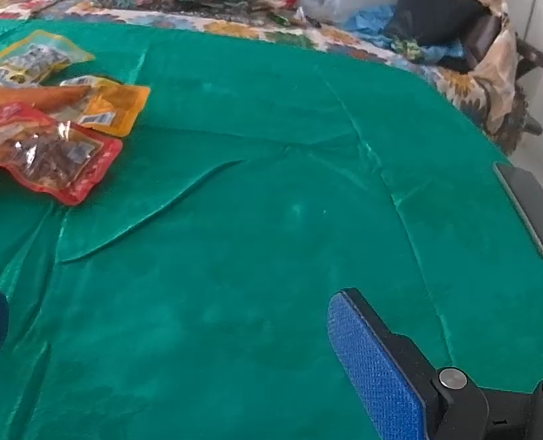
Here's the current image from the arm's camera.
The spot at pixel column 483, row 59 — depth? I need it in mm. 1127 millimeters
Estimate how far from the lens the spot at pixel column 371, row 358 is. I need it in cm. 9.5 centimeters
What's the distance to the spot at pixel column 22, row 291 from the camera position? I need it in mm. 194 millimeters
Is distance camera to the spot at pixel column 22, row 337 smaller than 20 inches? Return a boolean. true
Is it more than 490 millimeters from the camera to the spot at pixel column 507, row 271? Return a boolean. false
